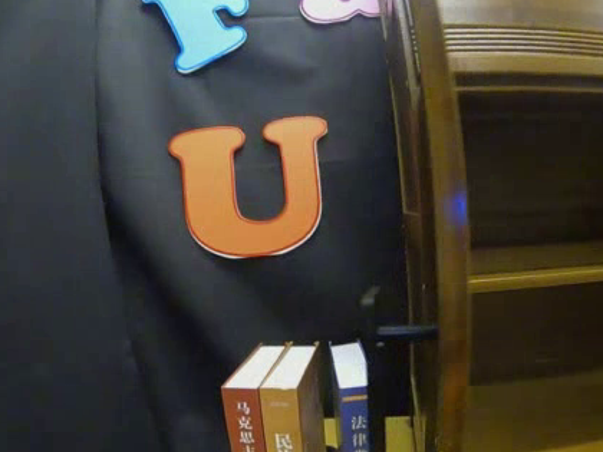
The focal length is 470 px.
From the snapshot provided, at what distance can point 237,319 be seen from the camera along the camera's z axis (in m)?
0.885

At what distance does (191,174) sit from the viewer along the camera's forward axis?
88.0cm

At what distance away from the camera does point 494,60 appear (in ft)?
1.260

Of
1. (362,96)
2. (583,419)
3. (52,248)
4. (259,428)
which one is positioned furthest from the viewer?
(362,96)

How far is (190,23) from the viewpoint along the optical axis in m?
0.876

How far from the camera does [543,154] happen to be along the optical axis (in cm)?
69.9

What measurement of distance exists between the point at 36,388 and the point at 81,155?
47.1 centimetres

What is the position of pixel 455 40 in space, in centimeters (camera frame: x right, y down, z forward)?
(14.4, -20.5, 39.1)

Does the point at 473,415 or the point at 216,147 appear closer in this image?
the point at 473,415

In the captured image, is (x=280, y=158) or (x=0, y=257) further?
(x=280, y=158)

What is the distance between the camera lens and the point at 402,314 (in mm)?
856

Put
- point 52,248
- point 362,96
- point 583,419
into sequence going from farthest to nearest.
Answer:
point 362,96 > point 52,248 > point 583,419

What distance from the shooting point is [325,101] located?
0.868m

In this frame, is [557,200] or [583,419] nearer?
[583,419]

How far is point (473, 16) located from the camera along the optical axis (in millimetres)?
389

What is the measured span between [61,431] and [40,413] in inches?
2.15

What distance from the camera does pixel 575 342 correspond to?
0.709 m

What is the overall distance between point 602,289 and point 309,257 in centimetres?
56.3

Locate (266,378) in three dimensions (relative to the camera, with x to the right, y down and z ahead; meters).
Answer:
(-0.037, 0.176, 0.444)

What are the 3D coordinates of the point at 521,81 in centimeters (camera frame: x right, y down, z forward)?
(20.7, -16.2, 38.5)

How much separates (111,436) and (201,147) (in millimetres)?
654

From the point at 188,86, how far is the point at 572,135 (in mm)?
737

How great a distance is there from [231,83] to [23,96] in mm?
406
